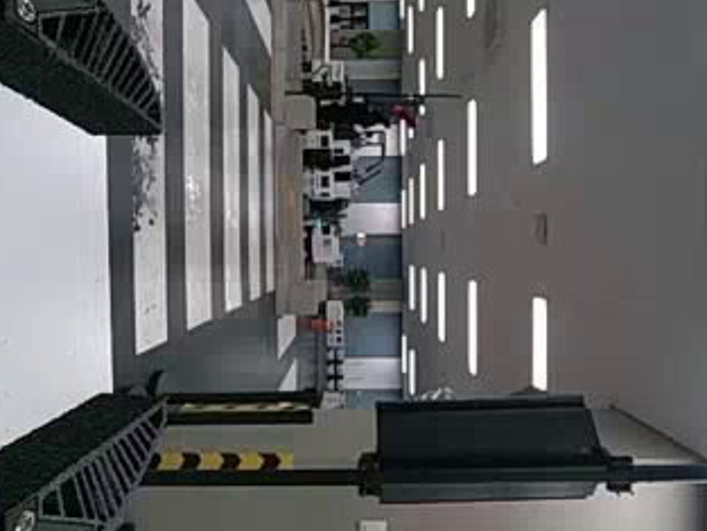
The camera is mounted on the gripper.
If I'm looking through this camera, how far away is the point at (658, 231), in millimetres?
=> 2582 mm.
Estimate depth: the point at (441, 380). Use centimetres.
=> 871.2 cm.
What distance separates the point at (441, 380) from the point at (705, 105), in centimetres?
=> 704.5 cm.
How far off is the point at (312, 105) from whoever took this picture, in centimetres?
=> 675.5 cm.
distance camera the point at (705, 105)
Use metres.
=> 2.235 m.
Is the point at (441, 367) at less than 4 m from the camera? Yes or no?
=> No.
